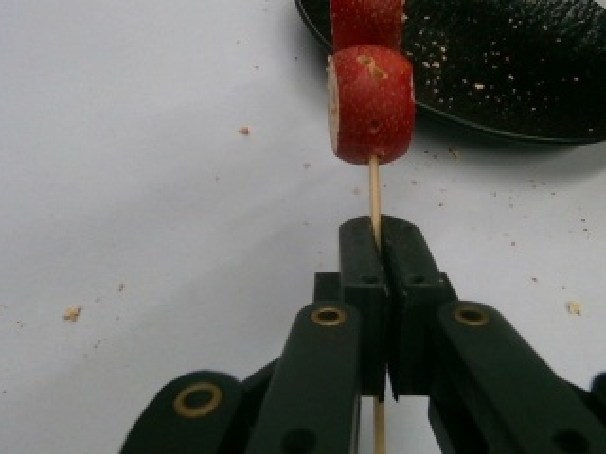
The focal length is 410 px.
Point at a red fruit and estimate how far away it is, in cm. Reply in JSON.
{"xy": [370, 82], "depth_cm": 9.0}
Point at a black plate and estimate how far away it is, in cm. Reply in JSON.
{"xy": [534, 70], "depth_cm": 23.6}
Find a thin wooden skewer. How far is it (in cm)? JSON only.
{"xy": [375, 193], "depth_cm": 9.8}
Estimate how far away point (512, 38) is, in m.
0.25
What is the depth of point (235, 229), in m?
0.15
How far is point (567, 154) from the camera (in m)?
0.21
